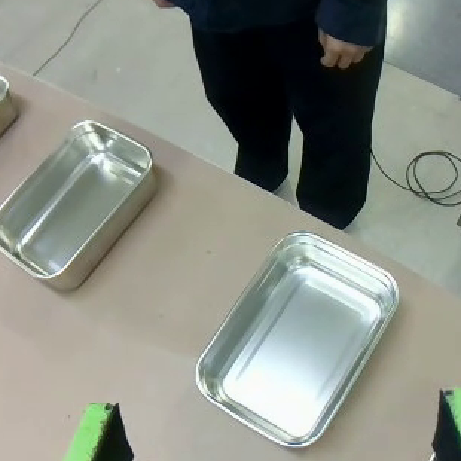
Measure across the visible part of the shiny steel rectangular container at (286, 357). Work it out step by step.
Actual size ≈ 18.7 cm
Edges: (245, 422), (350, 253)
Size in the image = √((350 - 245)² + (422 - 253)²) = 199 px
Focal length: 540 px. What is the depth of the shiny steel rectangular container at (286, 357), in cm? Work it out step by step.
Depth = focal length · actual size / size in the image = 540 · 18.7 / 199 = 50.7 cm
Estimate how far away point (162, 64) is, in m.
1.926
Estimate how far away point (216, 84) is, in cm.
112.8
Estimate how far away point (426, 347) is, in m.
0.516
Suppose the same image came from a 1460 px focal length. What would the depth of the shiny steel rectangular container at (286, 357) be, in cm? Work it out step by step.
Depth = focal length · actual size / size in the image = 1460 · 18.7 / 199 = 137.2 cm
